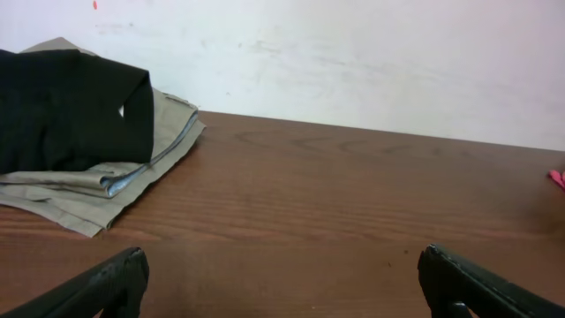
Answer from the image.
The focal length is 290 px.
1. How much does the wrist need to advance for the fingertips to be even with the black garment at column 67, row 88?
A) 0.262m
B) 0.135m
A) 0.262m
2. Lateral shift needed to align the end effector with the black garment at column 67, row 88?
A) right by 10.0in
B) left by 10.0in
B) left by 10.0in
